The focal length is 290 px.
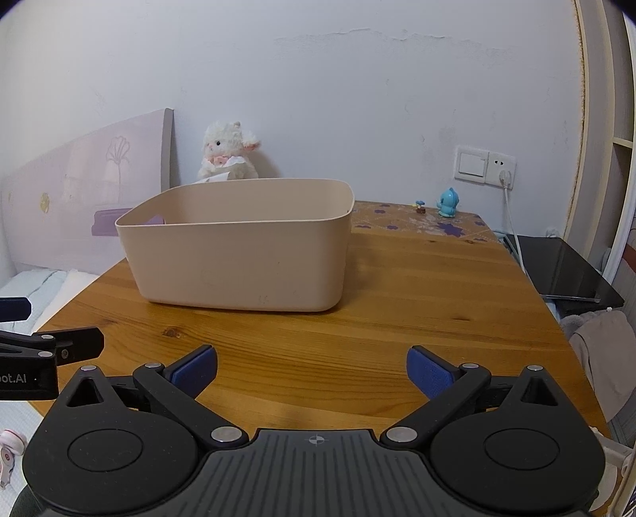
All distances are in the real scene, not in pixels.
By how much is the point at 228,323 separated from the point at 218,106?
640 millimetres

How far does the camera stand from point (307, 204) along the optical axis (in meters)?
0.450

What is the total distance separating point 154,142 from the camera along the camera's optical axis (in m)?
0.692

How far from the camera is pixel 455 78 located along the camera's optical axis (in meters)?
0.528

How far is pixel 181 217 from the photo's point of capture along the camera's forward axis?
0.458 metres

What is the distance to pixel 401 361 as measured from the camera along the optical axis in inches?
10.83

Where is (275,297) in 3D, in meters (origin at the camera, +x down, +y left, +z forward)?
(0.019, 0.043, 0.317)

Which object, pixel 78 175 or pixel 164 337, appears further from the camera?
pixel 78 175

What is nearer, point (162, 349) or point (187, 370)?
point (187, 370)

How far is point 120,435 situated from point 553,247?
86.1cm

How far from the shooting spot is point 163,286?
32.3cm

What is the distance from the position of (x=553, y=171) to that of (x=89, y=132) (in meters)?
1.498

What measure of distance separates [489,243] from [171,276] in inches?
21.98

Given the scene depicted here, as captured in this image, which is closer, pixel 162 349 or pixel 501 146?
pixel 162 349

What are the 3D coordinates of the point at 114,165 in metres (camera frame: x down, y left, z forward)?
(-0.361, 0.636, 0.735)

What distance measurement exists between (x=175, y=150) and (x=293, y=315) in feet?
2.321

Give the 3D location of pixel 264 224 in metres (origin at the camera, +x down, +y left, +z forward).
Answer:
(-0.050, 0.046, 0.267)

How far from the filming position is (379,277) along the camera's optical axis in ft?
1.352

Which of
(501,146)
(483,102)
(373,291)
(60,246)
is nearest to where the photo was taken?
(373,291)

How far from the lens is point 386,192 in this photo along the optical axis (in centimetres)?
71.5

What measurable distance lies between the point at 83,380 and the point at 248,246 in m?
0.223

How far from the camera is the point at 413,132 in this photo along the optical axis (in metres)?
0.624

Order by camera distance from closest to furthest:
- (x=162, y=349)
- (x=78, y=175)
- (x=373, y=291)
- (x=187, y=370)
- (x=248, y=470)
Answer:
(x=248, y=470), (x=187, y=370), (x=162, y=349), (x=373, y=291), (x=78, y=175)
